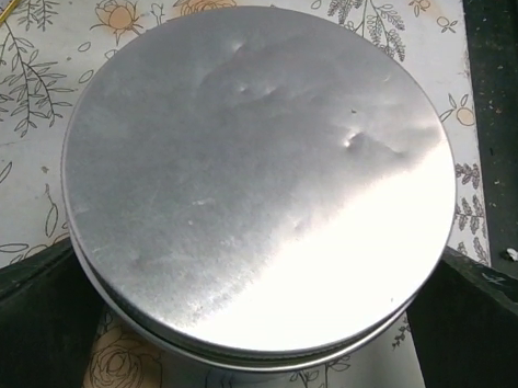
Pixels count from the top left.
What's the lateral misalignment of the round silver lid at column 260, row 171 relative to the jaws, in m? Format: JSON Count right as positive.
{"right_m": 0.002}
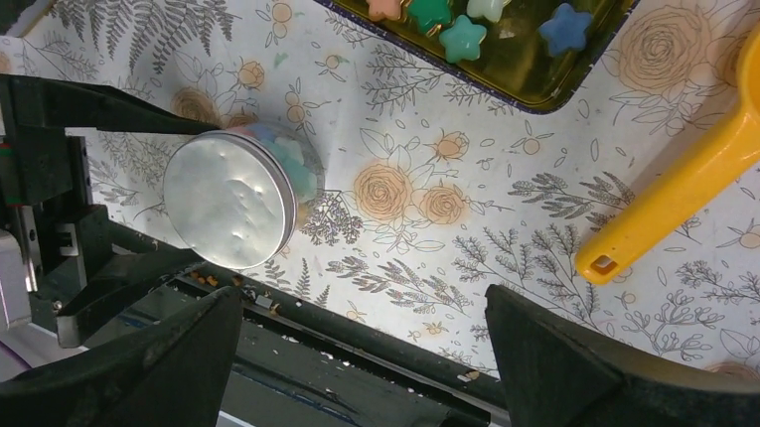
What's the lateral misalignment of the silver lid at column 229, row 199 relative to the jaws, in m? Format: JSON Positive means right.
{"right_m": -0.078}
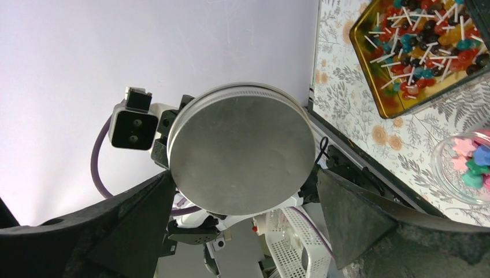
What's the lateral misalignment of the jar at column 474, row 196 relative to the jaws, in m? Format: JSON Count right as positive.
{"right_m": 0.307}
